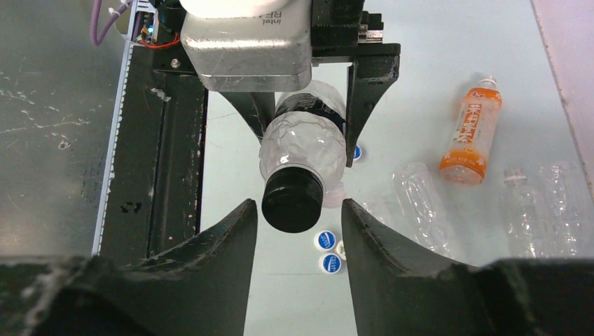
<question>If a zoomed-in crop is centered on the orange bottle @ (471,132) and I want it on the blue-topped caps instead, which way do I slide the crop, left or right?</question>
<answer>left</answer>
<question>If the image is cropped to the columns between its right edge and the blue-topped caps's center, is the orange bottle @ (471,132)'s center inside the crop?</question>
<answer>yes</answer>
